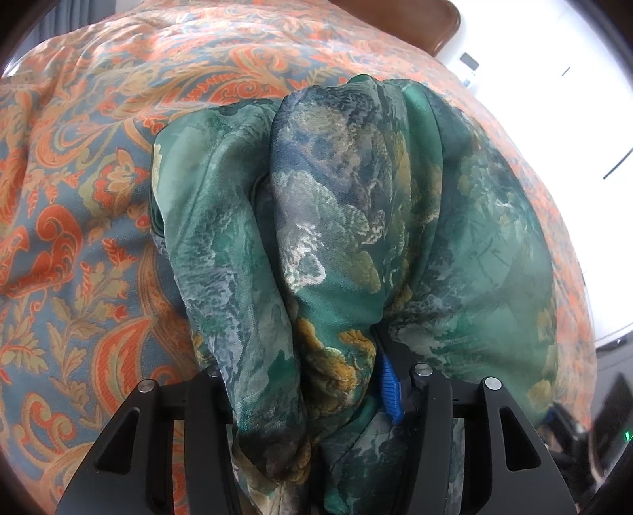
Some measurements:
Query: Work out how much farther point x=310, y=398 lies from the camera than point x=162, y=409 does. No need to be exact. Reply in plain English.
Result: Depth difference is 1 inch.
Query: For this image, determine the depth of point x=272, y=331. No need to be exact. Reply in plain English.
Result: About 3 inches.
Query: When you look at this photo, can you tell me which of the two, point x=133, y=133 or point x=237, y=451, is positioned farther away from the camera that took it? Reply in plain English.
Result: Point x=133, y=133 is the farther one.
Query: which one closer to camera, point x=235, y=387 or point x=142, y=88? Reply in plain English.
Result: It's point x=235, y=387.
